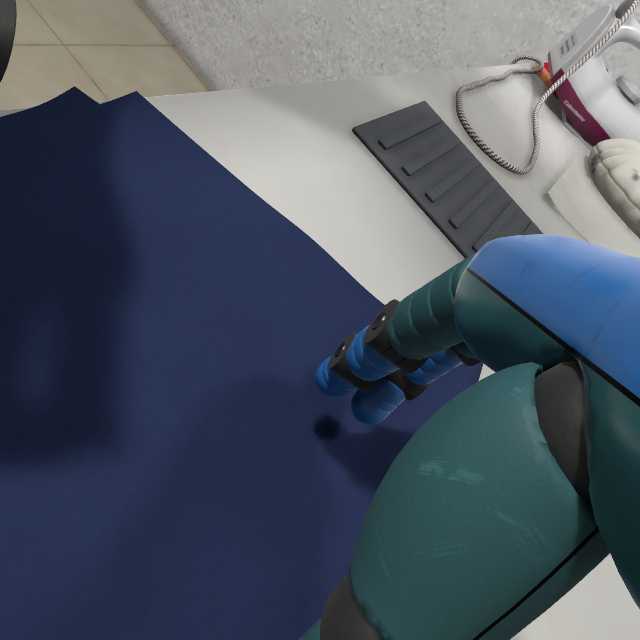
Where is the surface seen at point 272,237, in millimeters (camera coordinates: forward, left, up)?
(279, 22, 38)

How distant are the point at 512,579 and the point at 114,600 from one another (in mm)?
115

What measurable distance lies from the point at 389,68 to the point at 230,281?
4.846 feet

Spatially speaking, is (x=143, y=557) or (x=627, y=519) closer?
(x=627, y=519)

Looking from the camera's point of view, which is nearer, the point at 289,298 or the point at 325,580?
the point at 325,580

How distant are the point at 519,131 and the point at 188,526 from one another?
58.1 cm

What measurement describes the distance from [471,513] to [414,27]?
1.61 meters

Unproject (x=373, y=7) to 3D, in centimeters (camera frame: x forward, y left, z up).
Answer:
(153.4, -13.4, 78.2)

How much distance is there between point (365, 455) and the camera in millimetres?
234

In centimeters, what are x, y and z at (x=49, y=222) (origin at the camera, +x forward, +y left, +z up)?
(20.8, 9.2, 3.3)

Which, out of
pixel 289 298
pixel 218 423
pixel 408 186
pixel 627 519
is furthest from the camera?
pixel 408 186

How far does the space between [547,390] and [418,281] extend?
10.29 inches

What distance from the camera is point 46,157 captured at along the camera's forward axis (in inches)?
8.80

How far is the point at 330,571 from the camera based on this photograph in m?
0.19

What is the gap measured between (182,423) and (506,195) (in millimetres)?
380

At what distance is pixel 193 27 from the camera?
1.82 meters

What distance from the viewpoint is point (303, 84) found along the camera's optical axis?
389 millimetres

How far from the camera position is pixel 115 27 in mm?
1728

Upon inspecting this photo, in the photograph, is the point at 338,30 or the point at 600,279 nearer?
the point at 600,279

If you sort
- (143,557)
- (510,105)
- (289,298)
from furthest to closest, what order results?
(510,105) > (289,298) > (143,557)

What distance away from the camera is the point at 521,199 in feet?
1.72

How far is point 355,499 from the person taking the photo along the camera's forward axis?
0.706 ft

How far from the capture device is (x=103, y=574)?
158 millimetres
